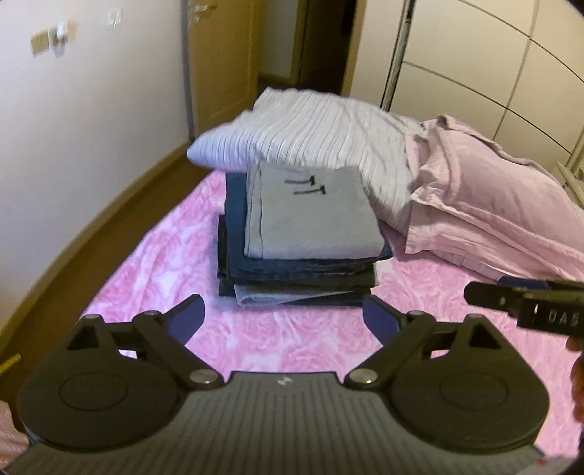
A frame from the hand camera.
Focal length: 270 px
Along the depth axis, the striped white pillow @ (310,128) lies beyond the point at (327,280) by thirty-three centimetres.
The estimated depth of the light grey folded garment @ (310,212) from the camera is forty-six centimetres.
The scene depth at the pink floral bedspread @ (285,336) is forty-seven centimetres.
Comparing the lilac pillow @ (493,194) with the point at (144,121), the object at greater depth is the point at (144,121).
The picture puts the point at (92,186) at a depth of one hundred six centimetres.
